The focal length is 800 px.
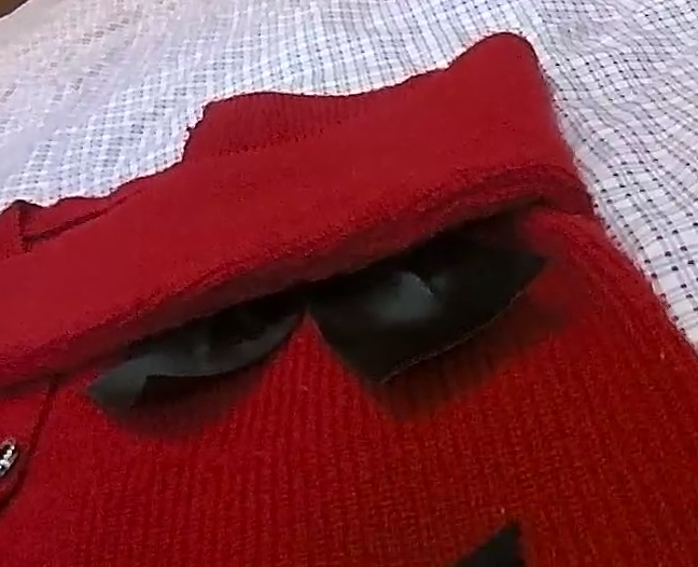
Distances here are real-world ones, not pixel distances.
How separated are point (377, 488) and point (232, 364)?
79 mm

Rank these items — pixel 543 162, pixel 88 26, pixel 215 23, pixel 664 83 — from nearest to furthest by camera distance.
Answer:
pixel 543 162
pixel 664 83
pixel 215 23
pixel 88 26

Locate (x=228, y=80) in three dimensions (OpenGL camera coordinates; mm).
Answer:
(-79, 138, -527)

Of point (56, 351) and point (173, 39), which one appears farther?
point (173, 39)

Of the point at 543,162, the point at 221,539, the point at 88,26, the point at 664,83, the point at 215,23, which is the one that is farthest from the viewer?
the point at 88,26

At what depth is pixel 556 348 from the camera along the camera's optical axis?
8.56 inches

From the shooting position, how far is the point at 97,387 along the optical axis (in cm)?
27.4

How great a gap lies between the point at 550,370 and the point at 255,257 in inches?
4.43

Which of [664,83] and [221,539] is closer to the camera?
[221,539]

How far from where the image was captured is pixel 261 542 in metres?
0.20

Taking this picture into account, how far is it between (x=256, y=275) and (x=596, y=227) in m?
0.11

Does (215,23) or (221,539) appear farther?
(215,23)

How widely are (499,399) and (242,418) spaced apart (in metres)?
0.08

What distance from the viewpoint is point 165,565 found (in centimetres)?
20.1

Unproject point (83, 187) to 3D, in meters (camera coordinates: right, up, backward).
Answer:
(-0.164, 0.064, -0.484)

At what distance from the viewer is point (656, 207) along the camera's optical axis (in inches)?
10.40

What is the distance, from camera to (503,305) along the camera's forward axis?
22.9cm

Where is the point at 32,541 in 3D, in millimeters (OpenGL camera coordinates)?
(-99, -78, -227)

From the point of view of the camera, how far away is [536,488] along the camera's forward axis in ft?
0.60

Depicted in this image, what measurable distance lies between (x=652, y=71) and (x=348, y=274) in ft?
0.63

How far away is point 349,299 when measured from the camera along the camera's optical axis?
26.2cm

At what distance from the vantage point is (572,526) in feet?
0.55

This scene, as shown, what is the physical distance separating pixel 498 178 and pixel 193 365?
0.12 m
